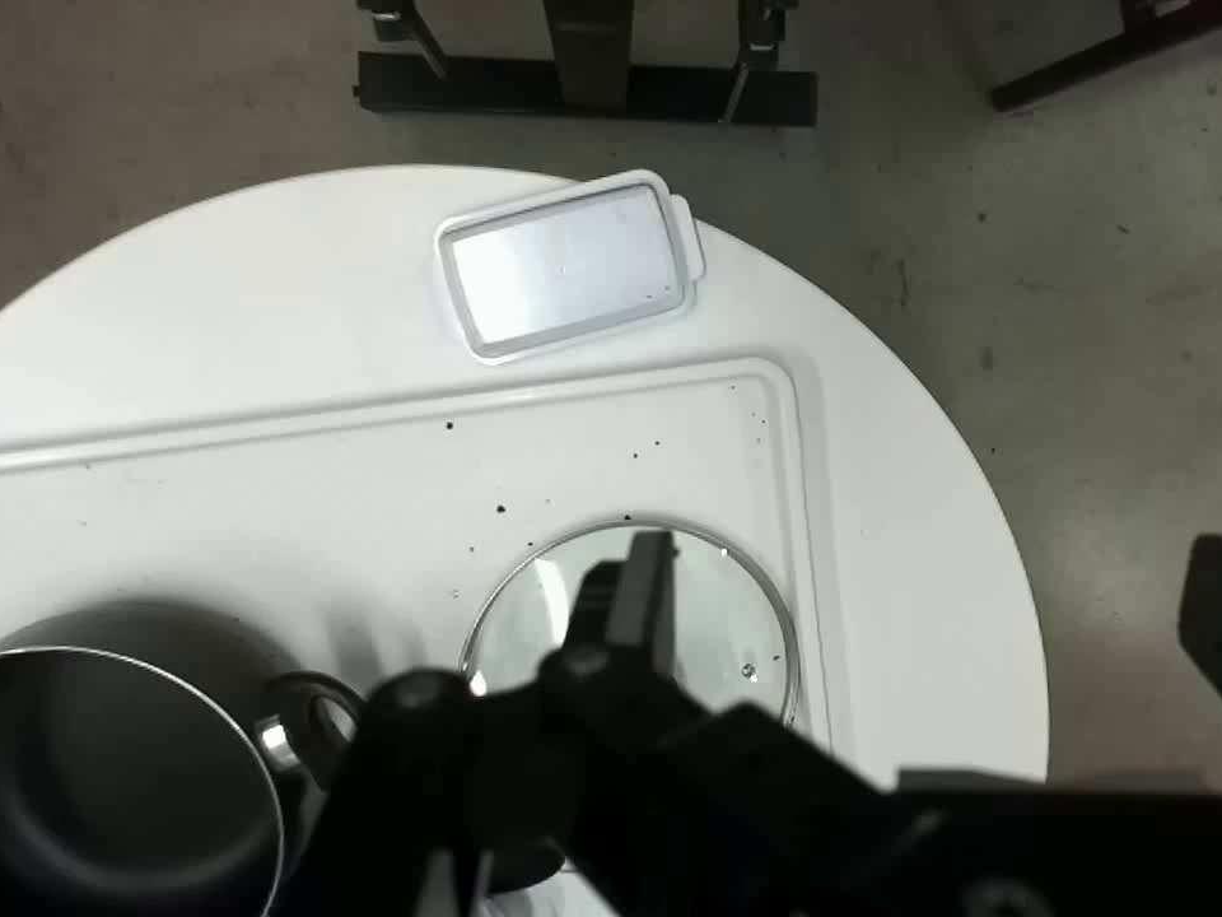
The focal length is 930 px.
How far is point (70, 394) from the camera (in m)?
0.613
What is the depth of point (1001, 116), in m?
1.418
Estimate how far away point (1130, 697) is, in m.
1.600
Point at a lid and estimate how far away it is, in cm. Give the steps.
Location: (570, 263)
Edges: (449, 297), (695, 229)
Size in pixels = √((695 − 449)² + (297 − 229)²) = 255 px
True size ≈ 17.0 cm
Depth = focal length × true size / size in pixels = 930 × 17.0 / 255 = 62.0 cm
